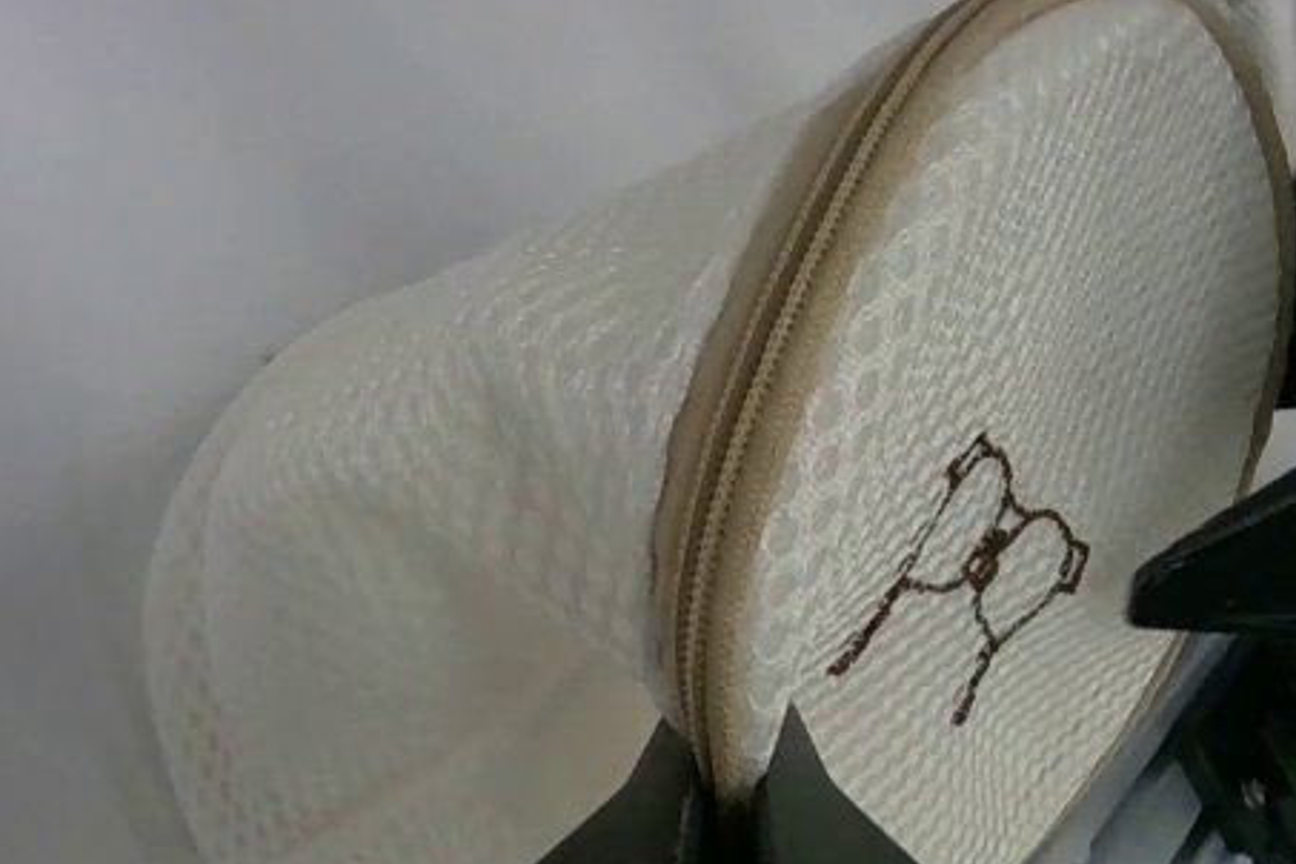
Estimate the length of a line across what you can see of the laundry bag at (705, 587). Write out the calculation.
True size ≈ 21.5 cm
Endpoints: (199, 845), (1287, 291)
Size in pixels = √((1287 - 199)² + (845 - 291)²) = 1221 px
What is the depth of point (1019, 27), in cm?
12.8
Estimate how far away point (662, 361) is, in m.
0.111
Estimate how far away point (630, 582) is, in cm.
11.3
